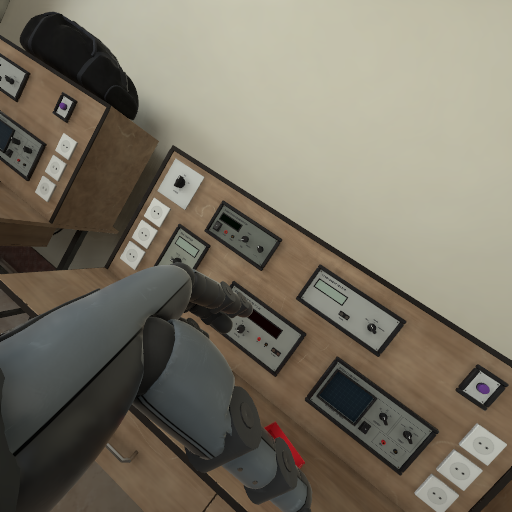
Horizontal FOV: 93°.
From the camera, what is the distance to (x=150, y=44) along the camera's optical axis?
1.491m

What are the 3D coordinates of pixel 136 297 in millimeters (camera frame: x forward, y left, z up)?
(83, 41, -14)

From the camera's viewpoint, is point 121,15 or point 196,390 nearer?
point 196,390

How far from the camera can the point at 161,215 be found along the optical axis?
0.910 m

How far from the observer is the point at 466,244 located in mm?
1124

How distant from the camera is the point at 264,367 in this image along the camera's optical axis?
0.823 m

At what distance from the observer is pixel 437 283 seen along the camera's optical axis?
45.38 inches

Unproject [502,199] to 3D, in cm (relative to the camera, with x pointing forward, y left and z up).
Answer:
(109.1, -111.2, 25.5)

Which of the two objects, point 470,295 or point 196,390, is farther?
point 470,295

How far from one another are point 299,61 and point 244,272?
3.970ft

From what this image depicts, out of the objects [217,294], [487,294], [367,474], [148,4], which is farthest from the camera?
[148,4]

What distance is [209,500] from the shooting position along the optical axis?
20.74 inches

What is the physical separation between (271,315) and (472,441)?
66.7cm

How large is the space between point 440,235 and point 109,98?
1636 millimetres

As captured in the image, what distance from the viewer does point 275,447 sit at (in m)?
0.106

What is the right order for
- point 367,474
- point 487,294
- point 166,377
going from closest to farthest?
point 166,377 < point 367,474 < point 487,294

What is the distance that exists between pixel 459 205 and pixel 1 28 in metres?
3.217

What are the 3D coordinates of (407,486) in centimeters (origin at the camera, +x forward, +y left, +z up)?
(73.8, -46.3, -70.4)

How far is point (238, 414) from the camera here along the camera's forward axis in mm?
92

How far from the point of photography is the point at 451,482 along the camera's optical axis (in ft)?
2.335

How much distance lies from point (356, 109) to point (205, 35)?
0.986 meters

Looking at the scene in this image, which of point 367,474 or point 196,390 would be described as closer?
point 196,390

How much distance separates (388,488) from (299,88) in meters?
1.712
